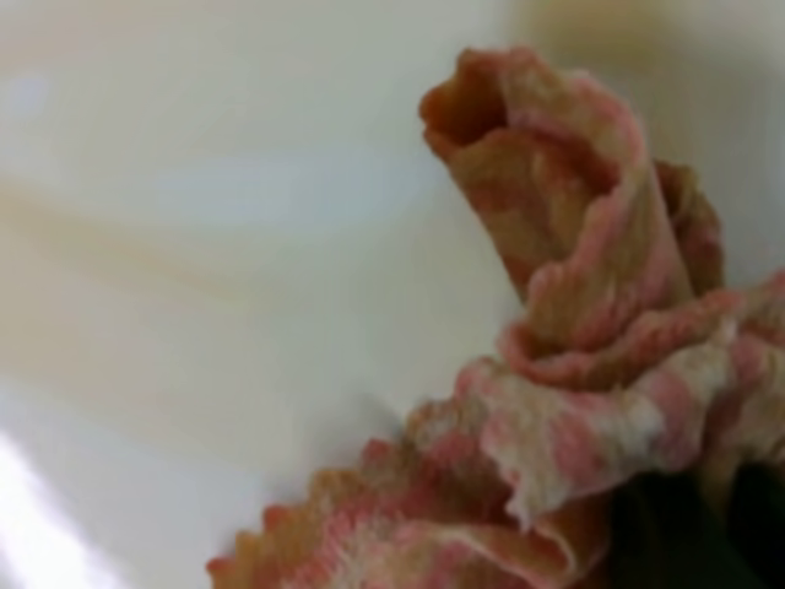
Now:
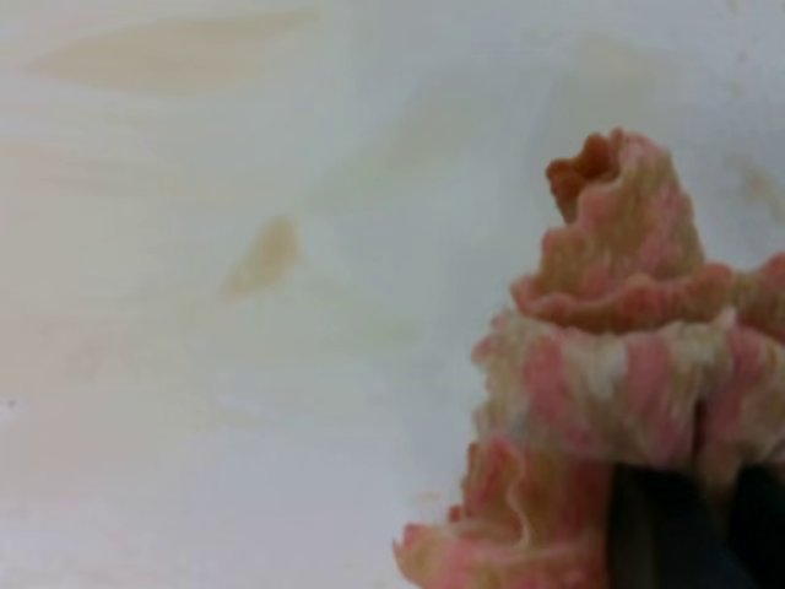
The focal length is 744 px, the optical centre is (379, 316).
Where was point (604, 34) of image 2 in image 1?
out of view
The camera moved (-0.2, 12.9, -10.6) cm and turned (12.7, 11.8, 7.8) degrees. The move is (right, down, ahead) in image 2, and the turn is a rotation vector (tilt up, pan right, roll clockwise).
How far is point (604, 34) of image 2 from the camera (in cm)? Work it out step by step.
Match in image 1: out of view, so can't triangulate
Estimated depth ~ 25.4 cm
